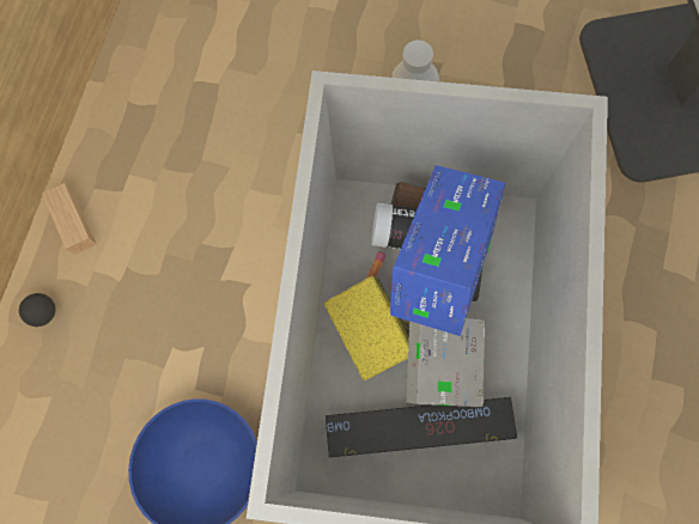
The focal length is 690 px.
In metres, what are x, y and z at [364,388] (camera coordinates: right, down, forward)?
(0.016, 0.138, 0.758)

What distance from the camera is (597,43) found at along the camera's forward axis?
0.857m

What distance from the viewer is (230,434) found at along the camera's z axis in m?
0.742

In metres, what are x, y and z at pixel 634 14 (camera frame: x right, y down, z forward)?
(0.355, -0.308, 0.866)

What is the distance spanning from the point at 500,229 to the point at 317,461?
1.091 feet

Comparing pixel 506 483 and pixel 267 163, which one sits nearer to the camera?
pixel 506 483

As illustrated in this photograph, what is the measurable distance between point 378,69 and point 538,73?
197 millimetres

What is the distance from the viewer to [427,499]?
72.4 cm

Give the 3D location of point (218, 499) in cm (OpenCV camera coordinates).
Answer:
(-13.8, 24.9, 72.7)

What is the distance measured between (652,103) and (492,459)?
0.463m

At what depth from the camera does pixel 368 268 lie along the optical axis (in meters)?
0.795

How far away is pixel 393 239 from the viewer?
697 mm

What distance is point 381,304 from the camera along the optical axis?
716mm

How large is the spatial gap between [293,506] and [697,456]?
45.8 centimetres

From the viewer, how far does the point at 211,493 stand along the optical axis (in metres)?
0.731

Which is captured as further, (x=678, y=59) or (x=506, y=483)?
(x=678, y=59)

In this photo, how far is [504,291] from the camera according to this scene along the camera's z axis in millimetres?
782

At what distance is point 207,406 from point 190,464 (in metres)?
0.070

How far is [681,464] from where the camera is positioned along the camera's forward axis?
72.8cm

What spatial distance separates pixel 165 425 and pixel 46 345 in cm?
17.7
